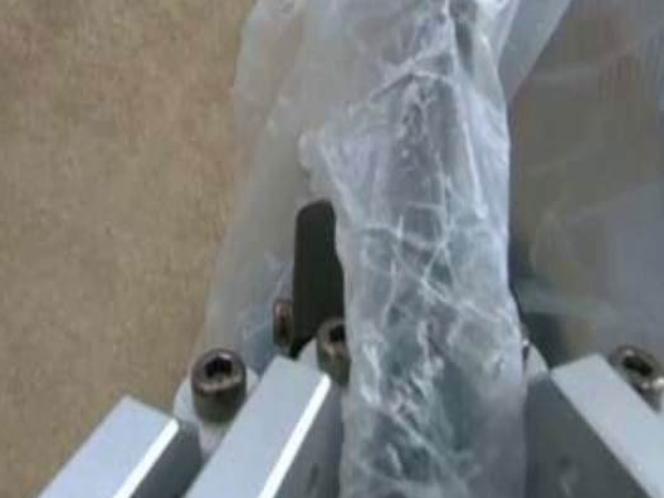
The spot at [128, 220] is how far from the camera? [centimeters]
52.8 centimeters
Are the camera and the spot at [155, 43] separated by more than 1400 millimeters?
nope
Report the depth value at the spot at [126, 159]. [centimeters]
54.3 centimeters
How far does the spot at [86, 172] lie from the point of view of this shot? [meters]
0.523 meters
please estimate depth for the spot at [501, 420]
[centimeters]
9.7 centimeters
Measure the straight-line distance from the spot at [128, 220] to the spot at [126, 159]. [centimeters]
4.5 centimeters
